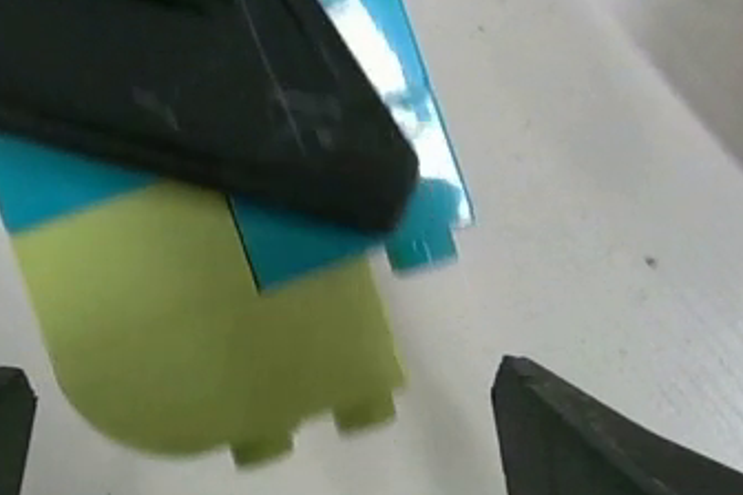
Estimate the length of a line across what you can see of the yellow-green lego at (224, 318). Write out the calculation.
Actual size: about 4.6 cm
Edge pixels: (56, 374), (369, 270)
Apparent size = sqrt((369 - 56)^2 + (374 - 270)^2) = 330 px
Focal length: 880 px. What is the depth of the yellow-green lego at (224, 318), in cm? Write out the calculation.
Depth = focal length * actual size / apparent size = 880 * 4.6 / 330 = 12.3 cm
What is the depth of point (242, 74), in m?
0.11
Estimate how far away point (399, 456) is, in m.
0.23
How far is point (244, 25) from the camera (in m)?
0.11
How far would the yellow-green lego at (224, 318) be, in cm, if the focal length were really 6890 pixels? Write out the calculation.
Depth = focal length * actual size / apparent size = 6890 * 4.6 / 330 = 96.0 cm
